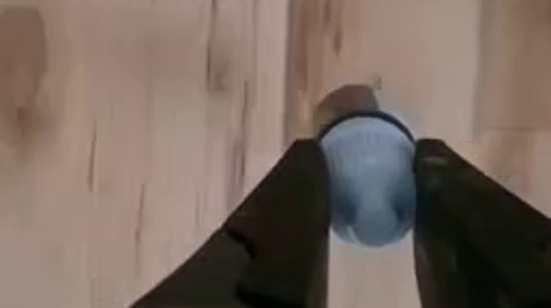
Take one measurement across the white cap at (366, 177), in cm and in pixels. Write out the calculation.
Real size ≈ 2.1 cm
Edge pixels: (366, 114), (366, 244)
Size in pixels = 244 - 114 = 130 px
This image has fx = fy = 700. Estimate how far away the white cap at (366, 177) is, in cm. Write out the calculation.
Distance from the camera = focal length * real size / size in pixels = 700 * 2.1 / 130 = 11.3 cm
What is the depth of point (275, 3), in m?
0.16
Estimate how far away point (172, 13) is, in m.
0.16
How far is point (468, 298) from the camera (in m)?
0.07
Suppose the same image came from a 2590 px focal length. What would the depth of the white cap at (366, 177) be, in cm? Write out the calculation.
Distance from the camera = focal length * real size / size in pixels = 2590 * 2.1 / 130 = 41.8 cm
